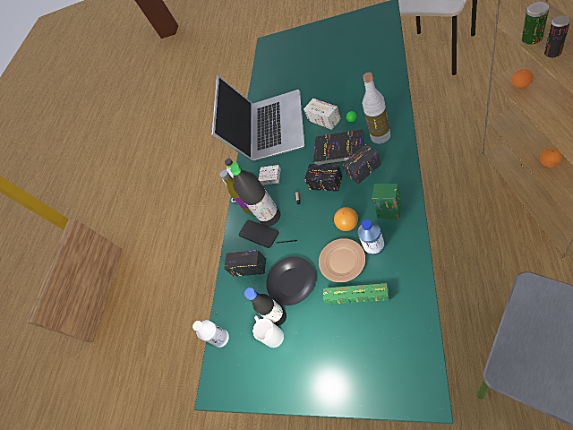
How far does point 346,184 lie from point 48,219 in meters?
2.073

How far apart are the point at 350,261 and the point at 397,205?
0.775 feet

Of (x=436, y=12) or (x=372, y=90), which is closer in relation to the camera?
(x=372, y=90)

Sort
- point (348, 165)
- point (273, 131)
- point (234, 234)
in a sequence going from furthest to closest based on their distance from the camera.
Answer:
point (273, 131) > point (234, 234) > point (348, 165)

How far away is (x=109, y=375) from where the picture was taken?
2.324 m

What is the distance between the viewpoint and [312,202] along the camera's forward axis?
148.0 cm

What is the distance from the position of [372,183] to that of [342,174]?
125mm

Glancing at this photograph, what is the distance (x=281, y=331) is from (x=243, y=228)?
442mm

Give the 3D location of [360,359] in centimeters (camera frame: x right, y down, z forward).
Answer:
(21.5, 42.0, 113.8)

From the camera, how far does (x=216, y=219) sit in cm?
266.0

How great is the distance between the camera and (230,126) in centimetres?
165.5

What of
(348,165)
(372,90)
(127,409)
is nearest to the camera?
(372,90)

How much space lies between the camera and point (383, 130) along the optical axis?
1455mm

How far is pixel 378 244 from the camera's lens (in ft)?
4.035

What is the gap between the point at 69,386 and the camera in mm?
2382

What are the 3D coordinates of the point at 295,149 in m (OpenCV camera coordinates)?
(0.039, -0.275, 1.637)

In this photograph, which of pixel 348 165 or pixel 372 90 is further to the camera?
pixel 348 165

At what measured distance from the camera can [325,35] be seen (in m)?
1.975

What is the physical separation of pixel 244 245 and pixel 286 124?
588mm

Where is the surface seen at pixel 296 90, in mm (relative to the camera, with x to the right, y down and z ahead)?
(48, -575, 1816)

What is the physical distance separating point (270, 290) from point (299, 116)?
79.8 centimetres

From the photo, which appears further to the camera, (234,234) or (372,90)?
(234,234)

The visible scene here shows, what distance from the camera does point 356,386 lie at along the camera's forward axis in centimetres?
110.5
